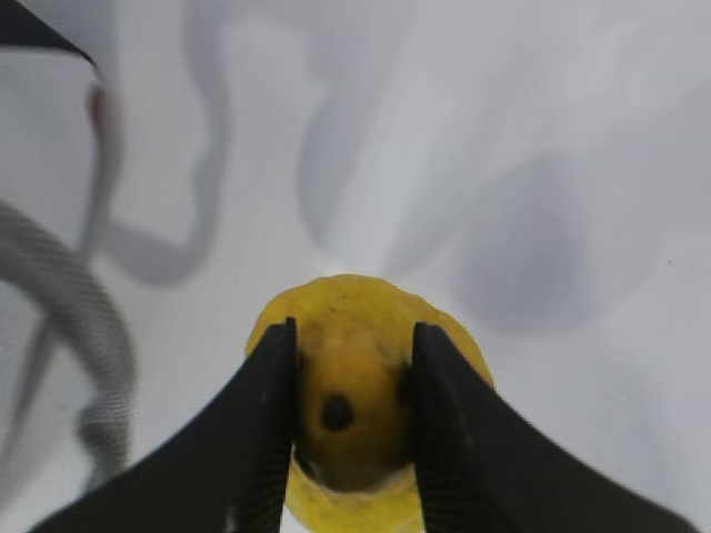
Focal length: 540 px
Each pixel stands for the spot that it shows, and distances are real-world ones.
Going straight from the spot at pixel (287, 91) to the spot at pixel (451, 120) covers 7.5 cm.
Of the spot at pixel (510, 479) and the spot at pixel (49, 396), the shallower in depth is the spot at pixel (510, 479).
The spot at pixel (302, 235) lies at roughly 24.7 cm from the camera.
